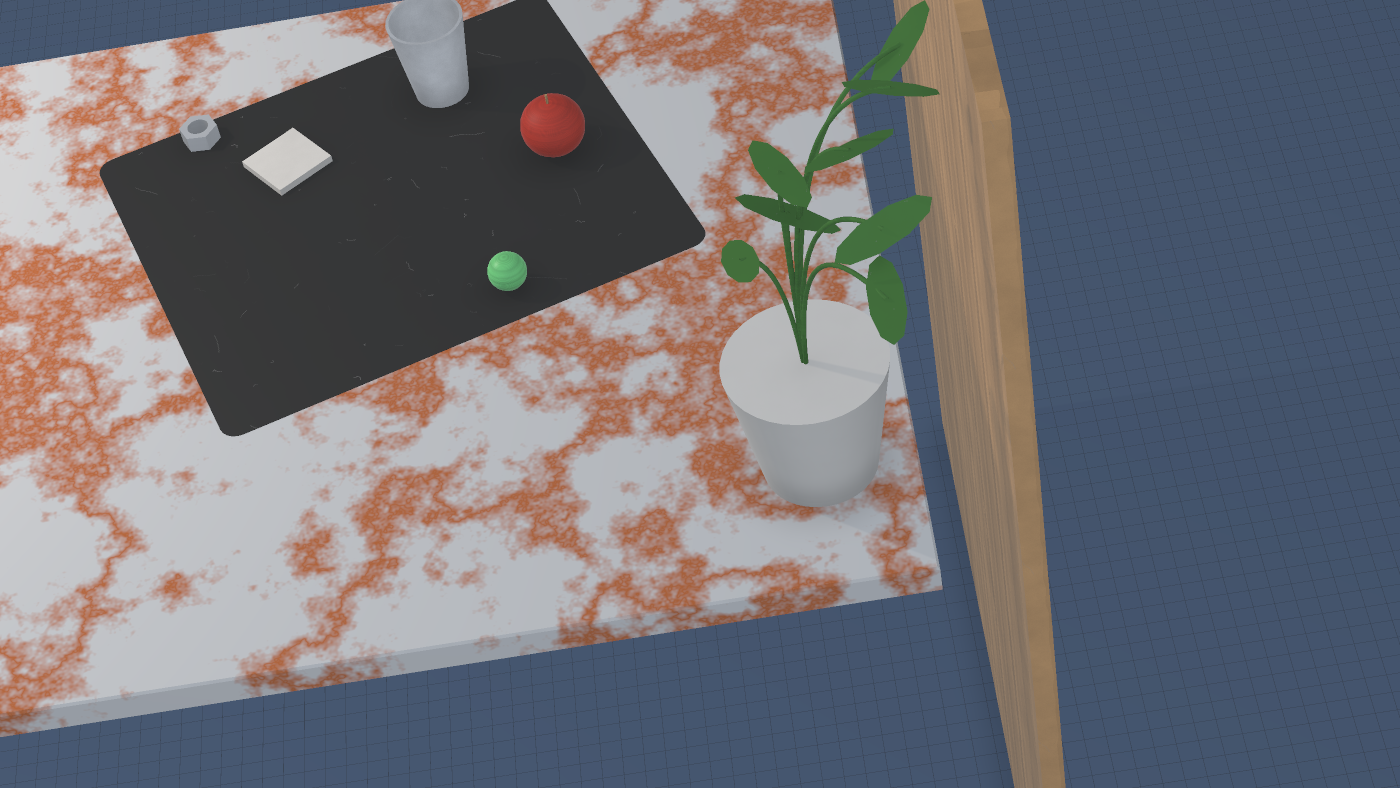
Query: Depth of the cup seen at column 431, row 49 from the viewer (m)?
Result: Depth: 2.82 m.
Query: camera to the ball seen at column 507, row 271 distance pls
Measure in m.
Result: About 2.68 m from the camera.
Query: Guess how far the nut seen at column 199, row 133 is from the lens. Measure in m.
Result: It's roughly 2.88 m from the lens.
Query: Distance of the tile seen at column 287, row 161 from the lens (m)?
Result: I'd say 2.85 m.
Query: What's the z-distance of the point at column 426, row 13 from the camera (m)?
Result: 2.87 m, roughly.
